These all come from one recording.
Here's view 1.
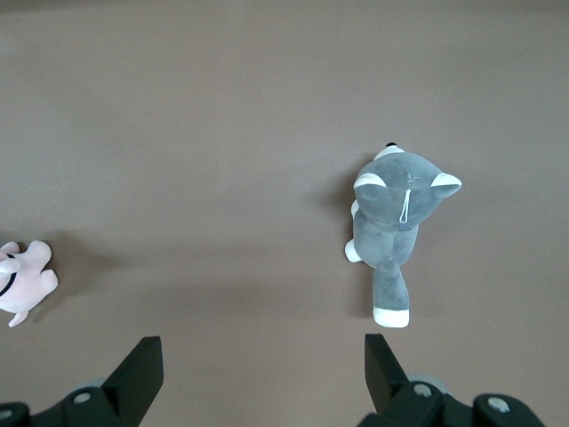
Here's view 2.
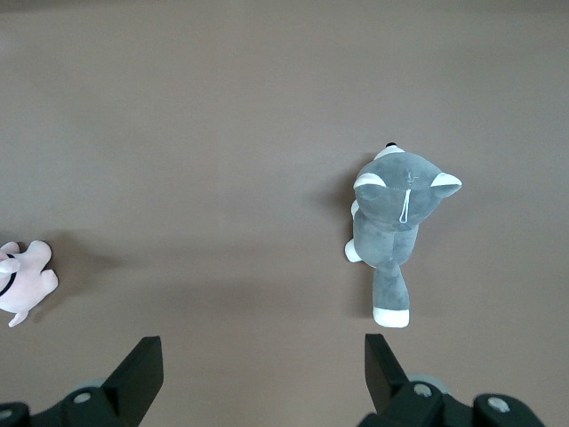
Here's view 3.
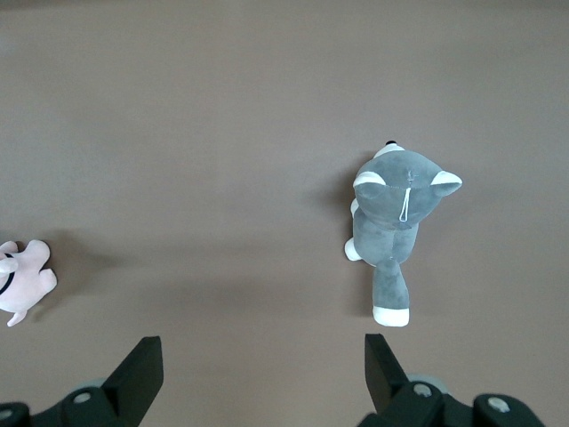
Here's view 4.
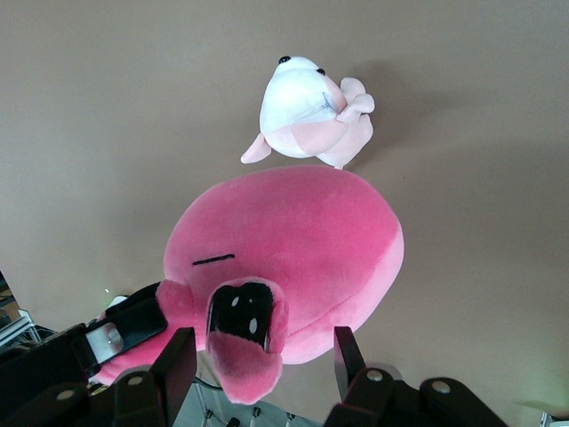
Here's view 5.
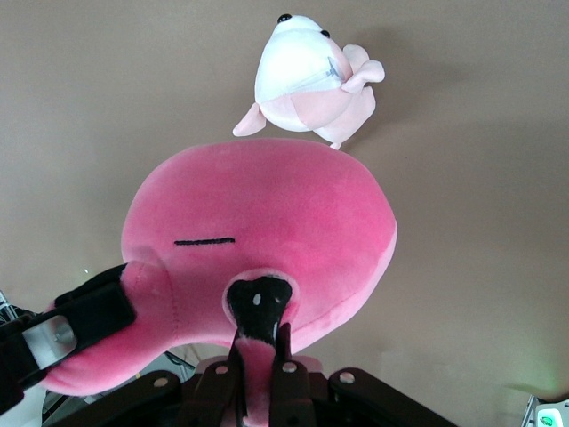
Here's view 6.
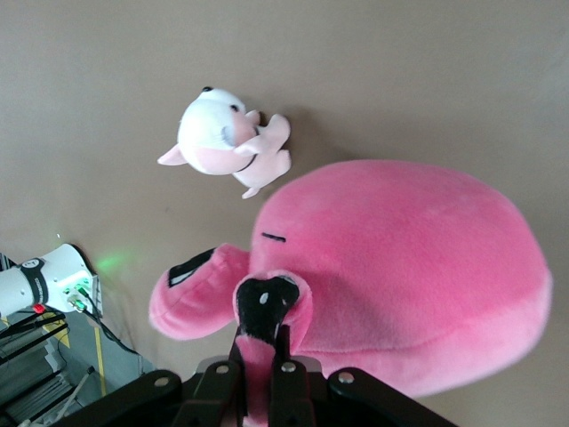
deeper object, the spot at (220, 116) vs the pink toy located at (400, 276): The spot at (220, 116).
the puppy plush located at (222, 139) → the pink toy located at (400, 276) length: 31.3 centimetres.
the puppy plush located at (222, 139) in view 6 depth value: 42.7 centimetres.
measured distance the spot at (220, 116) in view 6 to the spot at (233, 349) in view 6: 35.0 centimetres.
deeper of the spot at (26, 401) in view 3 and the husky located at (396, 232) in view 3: The spot at (26, 401) in view 3.
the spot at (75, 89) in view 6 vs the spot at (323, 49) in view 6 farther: The spot at (75, 89) in view 6.
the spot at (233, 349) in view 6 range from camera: 13.2 centimetres.
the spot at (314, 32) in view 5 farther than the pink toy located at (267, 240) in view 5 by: 16.2 centimetres.
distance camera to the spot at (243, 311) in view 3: 61.8 centimetres.
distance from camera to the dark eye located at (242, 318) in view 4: 16.2 centimetres.
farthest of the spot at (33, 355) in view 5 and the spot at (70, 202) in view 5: The spot at (70, 202) in view 5.
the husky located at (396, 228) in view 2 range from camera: 48.7 centimetres.
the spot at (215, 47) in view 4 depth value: 55.4 centimetres.
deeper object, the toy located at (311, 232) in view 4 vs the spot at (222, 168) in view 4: The spot at (222, 168) in view 4.
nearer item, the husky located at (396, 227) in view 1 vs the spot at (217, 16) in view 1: The husky located at (396, 227) in view 1.
